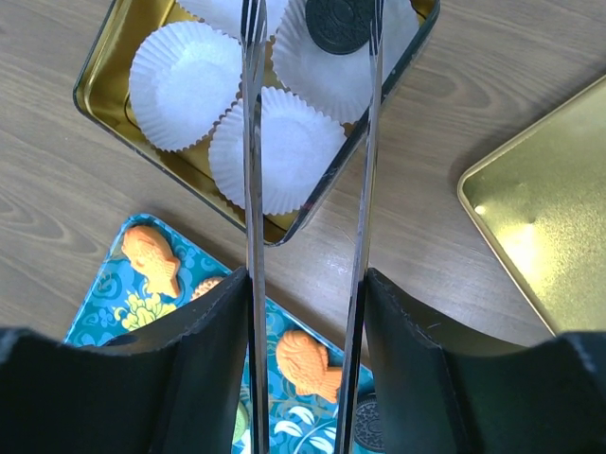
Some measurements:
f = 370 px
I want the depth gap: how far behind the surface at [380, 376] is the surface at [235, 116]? Around 13.2 cm, I think.
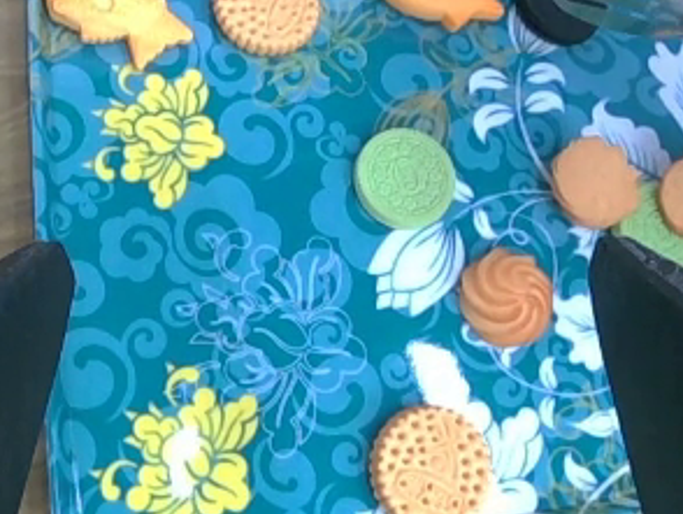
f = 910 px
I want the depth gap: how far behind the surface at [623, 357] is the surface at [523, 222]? Around 26.7 cm, I think.
